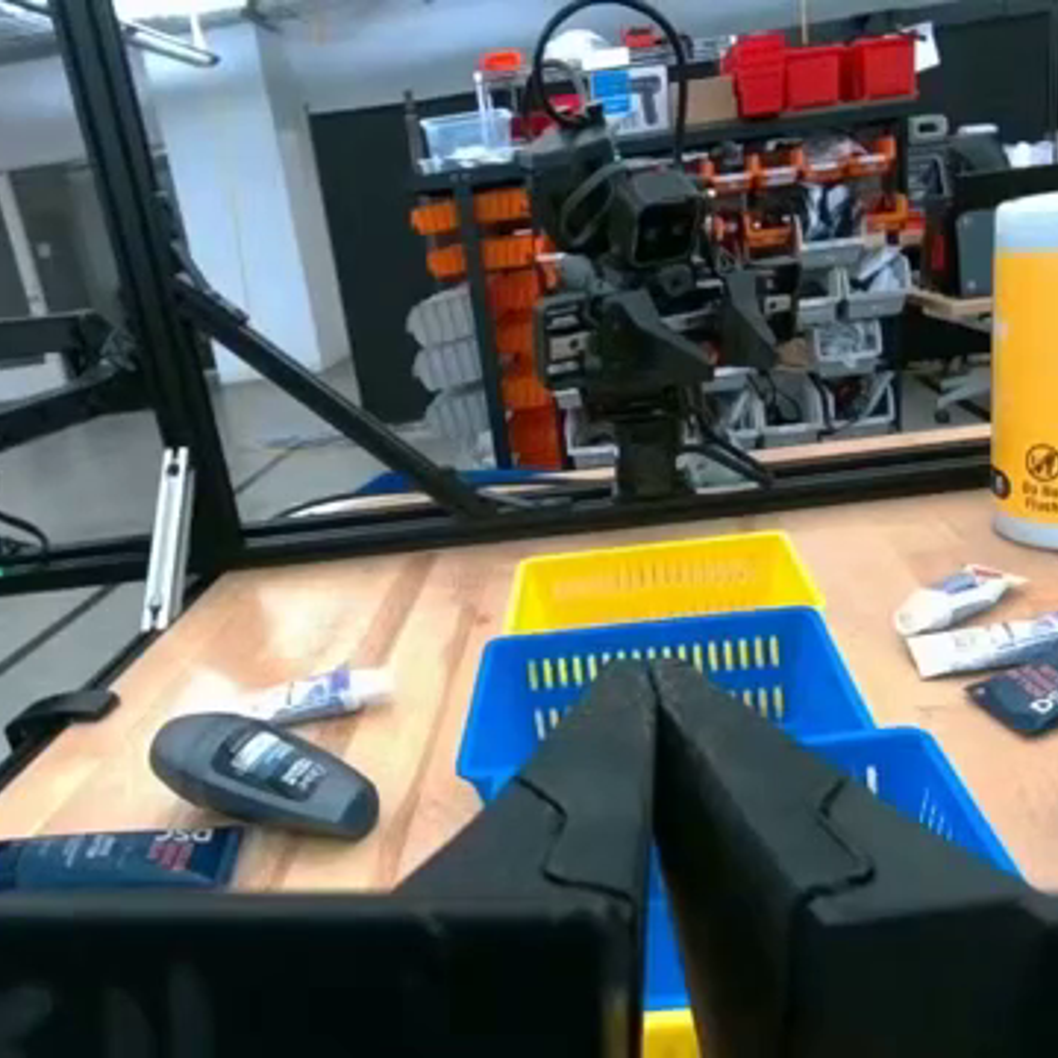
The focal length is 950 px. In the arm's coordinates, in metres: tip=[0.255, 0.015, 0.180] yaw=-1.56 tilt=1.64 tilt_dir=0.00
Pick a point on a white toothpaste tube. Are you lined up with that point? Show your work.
White toothpaste tube: at (1003, 645)
Where the gripper would land if lowered vertically: below the image
Gap right in the image ≈ 0.195 m
Gap up in the image ≈ 0.332 m
Image right, in the arm's axes = (cos(yaw), sin(yaw)) = (cos(-1.56), sin(-1.56)) = (0.011, -1.000)
Image up, in the arm's axes = (-sin(yaw), cos(yaw)) = (1.000, 0.011)
Move = gap right * image right + gap up * image up = 0.195 * (0.011, -1.000) + 0.332 * (1.000, 0.011) = (0.334, -0.191) m
Goal = tip + move = (0.255, 0.015) + (0.334, -0.191) = (0.589, -0.176) m
Length of the move = sqrt(0.334^2 + (-0.191)^2) = 0.385 m
Lined up (within 0.02 m)? 0.385 >= 0.02, so no
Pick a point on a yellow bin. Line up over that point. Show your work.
Yellow bin: at (715, 574)
Where the gripper would land if lowered vertically: below the image
Gap right in the image ≈ 0.067 m
Gap up in the image ≈ 0.411 m
Image right, in the arm's axes = (cos(yaw), sin(yaw)) = (cos(-1.56), sin(-1.56)) = (0.011, -1.000)
Image up, in the arm's axes = (-sin(yaw), cos(yaw)) = (1.000, 0.011)
Move = gap right * image right + gap up * image up = 0.067 * (0.011, -1.000) + 0.411 * (1.000, 0.011) = (0.412, -0.062) m
Goal = tip + move = (0.255, 0.015) + (0.412, -0.062) = (0.667, -0.047) m
Length of the move = sqrt(0.412^2 + (-0.062)^2) = 0.417 m
Lined up before moving (within 0.02 m)? 0.417 >= 0.02, so no
